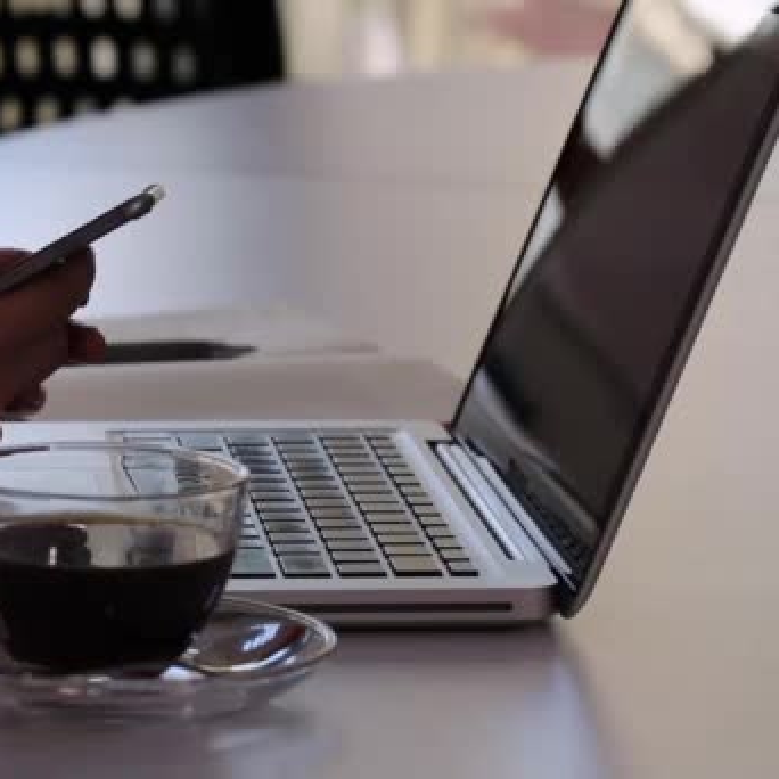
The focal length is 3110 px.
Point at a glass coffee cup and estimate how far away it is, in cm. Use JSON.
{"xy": [80, 552], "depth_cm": 104.7}
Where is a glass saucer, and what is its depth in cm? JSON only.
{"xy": [183, 689], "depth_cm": 105.1}
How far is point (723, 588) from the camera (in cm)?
122.4
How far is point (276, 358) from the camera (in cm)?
164.7
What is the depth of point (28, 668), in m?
1.064
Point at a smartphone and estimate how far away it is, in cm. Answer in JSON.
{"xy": [69, 244], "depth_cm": 118.1}
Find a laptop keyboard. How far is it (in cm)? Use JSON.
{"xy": [331, 504], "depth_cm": 124.7}
